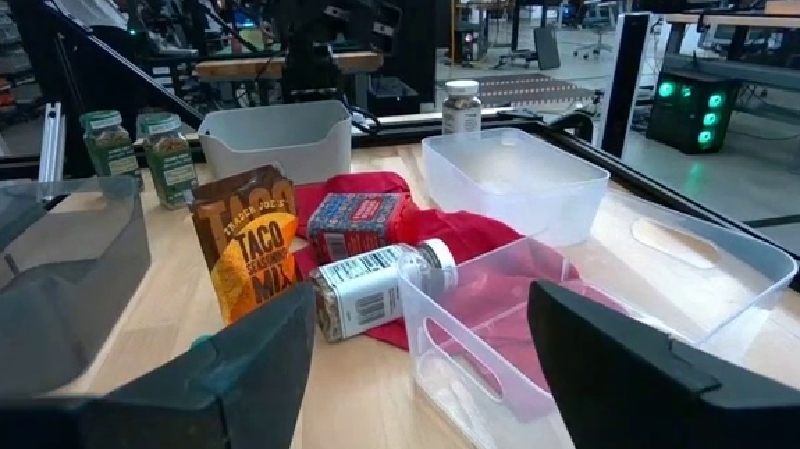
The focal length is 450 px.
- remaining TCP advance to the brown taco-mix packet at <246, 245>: 172 mm.
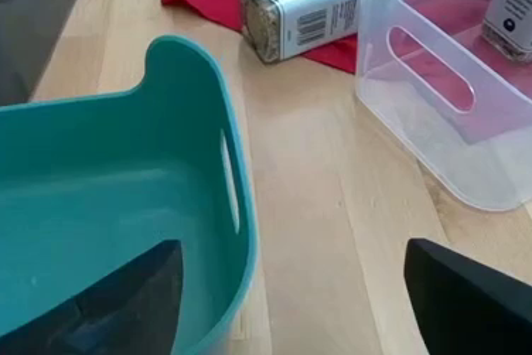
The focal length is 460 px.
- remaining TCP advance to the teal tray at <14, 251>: 106 mm.
